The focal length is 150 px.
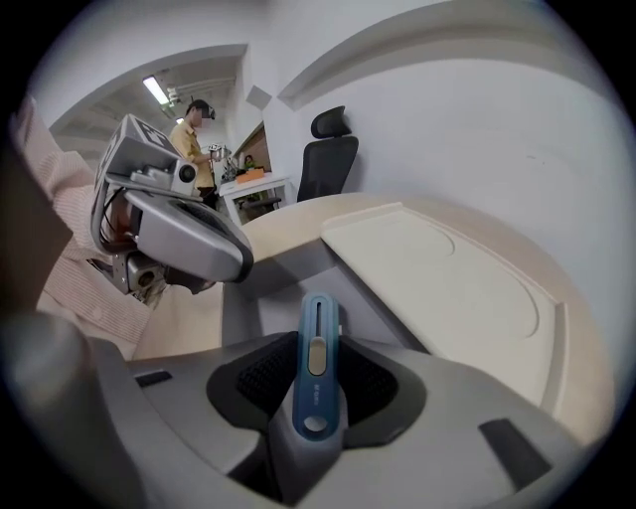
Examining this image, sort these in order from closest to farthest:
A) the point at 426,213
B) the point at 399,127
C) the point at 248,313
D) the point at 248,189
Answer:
the point at 248,313 → the point at 426,213 → the point at 399,127 → the point at 248,189

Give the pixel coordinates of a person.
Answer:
(187, 142)

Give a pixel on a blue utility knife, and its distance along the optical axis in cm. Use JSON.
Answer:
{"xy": [315, 369], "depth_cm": 8.9}

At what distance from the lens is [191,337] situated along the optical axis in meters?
0.147

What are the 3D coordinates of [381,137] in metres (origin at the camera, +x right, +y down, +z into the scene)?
(0.307, -0.602, 0.627)

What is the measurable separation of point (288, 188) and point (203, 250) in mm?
1162

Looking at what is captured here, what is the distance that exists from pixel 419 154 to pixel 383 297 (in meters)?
0.741

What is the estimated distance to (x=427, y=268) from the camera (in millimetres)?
130

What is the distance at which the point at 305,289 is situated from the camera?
0.620 feet

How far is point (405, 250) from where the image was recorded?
0.154m

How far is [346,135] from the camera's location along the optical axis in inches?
30.34

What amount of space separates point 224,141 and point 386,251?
4726mm

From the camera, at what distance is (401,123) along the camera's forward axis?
506 millimetres

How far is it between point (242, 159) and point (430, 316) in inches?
109.39

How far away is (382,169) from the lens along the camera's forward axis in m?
0.725

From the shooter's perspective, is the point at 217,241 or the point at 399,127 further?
the point at 399,127

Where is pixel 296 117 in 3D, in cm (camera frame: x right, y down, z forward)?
(-21.3, -119.3, 103.1)

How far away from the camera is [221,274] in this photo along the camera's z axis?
8.7cm

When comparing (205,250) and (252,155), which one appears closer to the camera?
(205,250)
